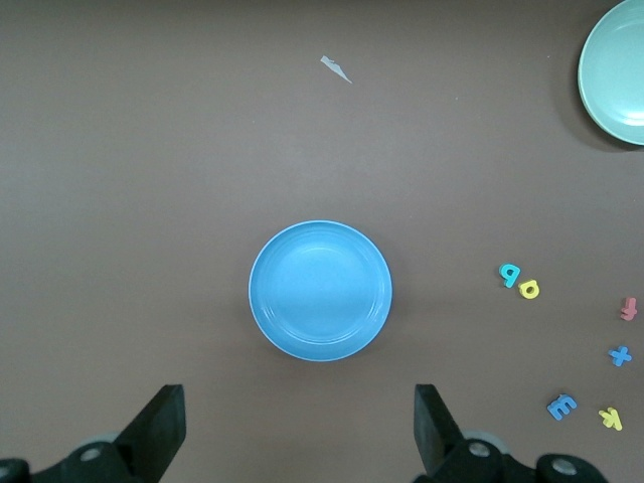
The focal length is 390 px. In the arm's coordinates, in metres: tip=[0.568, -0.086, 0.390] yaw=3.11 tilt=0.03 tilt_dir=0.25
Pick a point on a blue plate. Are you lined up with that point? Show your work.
Blue plate: pixel (320, 290)
Going straight down, the gripper lands at: (326, 263)
Gap right in the picture: about -0.009 m
Gap up in the picture: about -0.038 m
Picture right, in the arm's axes = (cos(yaw), sin(yaw)) = (cos(3.11), sin(3.11)) = (-1.000, 0.032)
Picture up, in the arm's axes = (-sin(yaw), cos(yaw)) = (-0.032, -1.000)
Move = gap right * picture right + gap up * picture up = -0.009 * (-1.000, 0.032) + (-0.038) * (-0.032, -1.000) = (0.010, 0.038) m
Goal = tip + move = (0.568, -0.086) + (0.010, 0.038) = (0.578, -0.048) m
Distance to move = sqrt(0.010^2 + 0.038^2) = 0.039 m
Lined up (within 0.02 m)? 0.039 >= 0.02, so no
